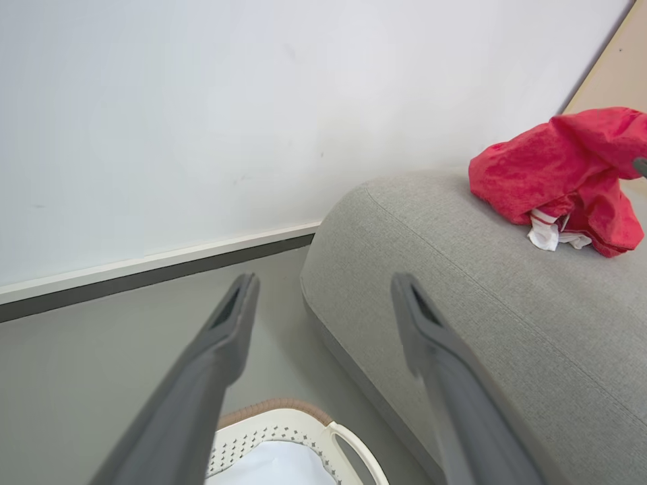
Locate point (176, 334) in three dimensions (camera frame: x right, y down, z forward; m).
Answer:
(-0.260, 0.162, 0.571)

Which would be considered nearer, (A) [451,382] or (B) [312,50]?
(A) [451,382]

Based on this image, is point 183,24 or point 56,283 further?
point 56,283

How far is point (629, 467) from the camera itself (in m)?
0.278

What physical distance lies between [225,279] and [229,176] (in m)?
0.228

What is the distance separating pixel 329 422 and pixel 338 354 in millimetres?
183

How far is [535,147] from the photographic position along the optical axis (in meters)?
0.415

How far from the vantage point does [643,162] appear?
34.1 centimetres

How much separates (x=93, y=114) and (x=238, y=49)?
218mm

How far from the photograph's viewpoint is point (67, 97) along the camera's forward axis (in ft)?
1.273

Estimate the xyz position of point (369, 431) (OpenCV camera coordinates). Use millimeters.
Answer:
(77, 310, 527)

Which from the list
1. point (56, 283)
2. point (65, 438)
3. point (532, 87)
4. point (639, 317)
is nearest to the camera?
point (639, 317)

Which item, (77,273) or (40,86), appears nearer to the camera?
(40,86)

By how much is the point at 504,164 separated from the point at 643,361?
26.9 cm

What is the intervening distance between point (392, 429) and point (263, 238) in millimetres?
468

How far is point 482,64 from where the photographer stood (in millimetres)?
865

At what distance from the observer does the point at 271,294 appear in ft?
2.331

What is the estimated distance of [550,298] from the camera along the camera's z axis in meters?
0.360

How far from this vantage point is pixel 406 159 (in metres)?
0.936

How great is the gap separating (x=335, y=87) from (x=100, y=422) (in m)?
0.664

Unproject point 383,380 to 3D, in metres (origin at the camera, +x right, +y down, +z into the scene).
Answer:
(0.086, 0.197, 0.465)

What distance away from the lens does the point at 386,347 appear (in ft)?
1.467

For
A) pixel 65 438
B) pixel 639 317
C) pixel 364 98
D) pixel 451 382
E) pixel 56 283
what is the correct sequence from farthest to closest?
pixel 364 98
pixel 56 283
pixel 65 438
pixel 639 317
pixel 451 382
